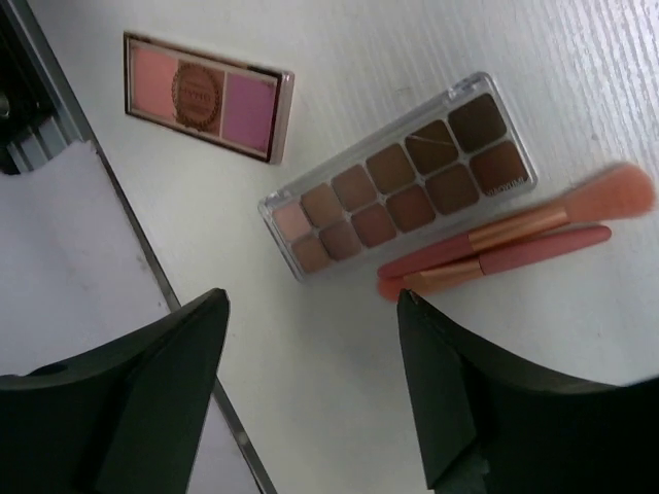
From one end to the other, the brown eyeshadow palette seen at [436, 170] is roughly 13.3 centimeters.
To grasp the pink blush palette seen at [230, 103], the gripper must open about 4.4 centimeters.
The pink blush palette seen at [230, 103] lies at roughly 20.9 centimeters from the camera.
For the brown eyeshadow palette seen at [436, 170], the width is 5.3 centimeters.
